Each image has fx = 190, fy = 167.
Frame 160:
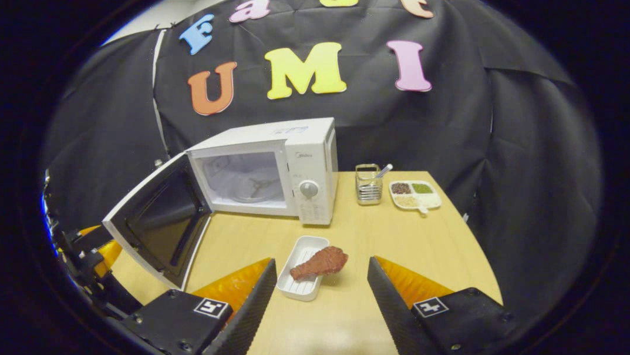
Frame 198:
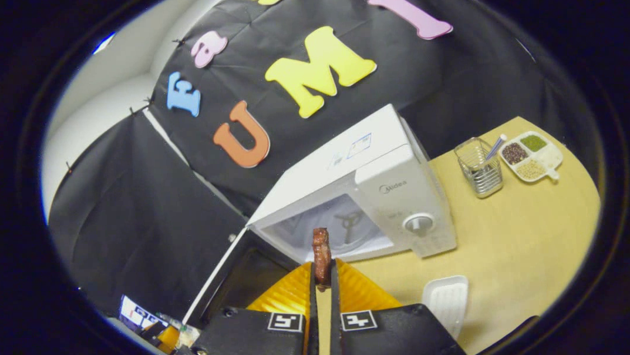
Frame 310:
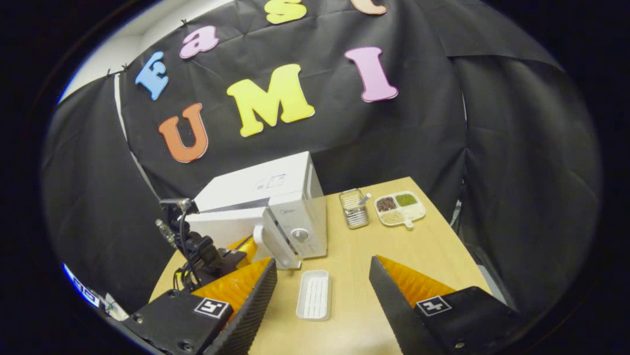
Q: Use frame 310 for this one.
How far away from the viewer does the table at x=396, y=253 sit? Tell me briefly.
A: 449 millimeters from the camera.
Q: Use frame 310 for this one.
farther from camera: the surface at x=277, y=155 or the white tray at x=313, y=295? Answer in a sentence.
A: The surface at x=277, y=155, it's more distant.
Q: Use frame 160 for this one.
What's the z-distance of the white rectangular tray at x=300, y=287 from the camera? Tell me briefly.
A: About 294 millimeters.
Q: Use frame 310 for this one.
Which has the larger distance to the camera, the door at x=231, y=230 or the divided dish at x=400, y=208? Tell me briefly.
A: Farther: the divided dish
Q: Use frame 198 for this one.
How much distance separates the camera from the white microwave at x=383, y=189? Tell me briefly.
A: Approximately 234 millimeters.
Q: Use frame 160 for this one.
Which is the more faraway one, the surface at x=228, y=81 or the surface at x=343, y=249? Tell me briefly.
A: The surface at x=228, y=81, by depth.
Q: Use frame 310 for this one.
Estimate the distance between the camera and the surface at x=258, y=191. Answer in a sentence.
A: I'd say 475 millimeters.
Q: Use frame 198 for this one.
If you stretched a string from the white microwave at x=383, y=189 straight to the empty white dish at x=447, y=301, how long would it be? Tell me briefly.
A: Around 246 millimeters, point to point.
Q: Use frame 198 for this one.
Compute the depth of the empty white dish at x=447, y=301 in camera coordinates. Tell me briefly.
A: Close to 178 millimeters.
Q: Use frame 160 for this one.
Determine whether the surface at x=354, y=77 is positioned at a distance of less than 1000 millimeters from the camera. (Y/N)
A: Y
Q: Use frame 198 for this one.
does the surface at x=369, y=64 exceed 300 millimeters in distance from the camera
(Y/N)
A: Y
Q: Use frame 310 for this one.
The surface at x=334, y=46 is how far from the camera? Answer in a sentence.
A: That's 631 millimeters.
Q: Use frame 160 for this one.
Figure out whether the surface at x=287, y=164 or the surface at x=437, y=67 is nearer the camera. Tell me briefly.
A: The surface at x=287, y=164, I think.
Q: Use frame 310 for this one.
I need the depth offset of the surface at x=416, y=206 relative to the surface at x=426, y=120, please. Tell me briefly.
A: -144 millimeters, approximately.
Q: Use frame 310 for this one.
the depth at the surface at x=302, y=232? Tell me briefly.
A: 453 millimeters or so.
